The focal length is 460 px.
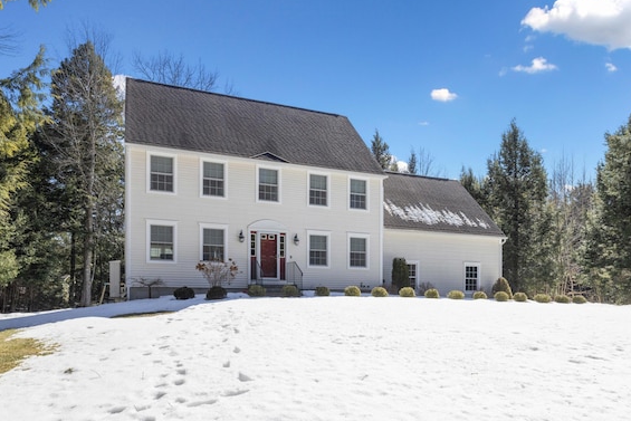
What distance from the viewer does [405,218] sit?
2302cm

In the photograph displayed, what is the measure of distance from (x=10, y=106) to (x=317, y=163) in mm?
13290

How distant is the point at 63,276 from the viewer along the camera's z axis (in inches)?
1051

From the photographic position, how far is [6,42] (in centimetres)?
884

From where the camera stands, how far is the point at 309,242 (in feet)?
64.9

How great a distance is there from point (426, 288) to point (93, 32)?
21.8 meters

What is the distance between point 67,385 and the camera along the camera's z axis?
6.19 m

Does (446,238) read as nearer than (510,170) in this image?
Yes

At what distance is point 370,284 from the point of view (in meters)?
20.7

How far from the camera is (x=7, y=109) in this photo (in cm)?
794

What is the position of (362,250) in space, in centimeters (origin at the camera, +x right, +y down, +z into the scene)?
(211, 180, 2082)

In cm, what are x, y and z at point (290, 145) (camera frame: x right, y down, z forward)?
(-108, -287, 2055)

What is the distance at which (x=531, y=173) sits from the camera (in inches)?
1207

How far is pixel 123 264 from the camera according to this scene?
84.0 ft

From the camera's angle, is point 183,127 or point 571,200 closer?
point 183,127

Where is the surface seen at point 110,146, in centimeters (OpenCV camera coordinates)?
(-1113, -345, 2525)

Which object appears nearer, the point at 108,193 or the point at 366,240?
the point at 366,240

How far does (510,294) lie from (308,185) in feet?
37.7

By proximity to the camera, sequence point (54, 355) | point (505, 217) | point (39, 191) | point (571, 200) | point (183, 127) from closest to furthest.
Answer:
point (54, 355) → point (183, 127) → point (39, 191) → point (505, 217) → point (571, 200)

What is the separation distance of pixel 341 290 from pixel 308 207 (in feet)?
12.6

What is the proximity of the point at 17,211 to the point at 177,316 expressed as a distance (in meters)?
14.9

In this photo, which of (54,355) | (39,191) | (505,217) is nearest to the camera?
(54,355)

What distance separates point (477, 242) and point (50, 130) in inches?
897
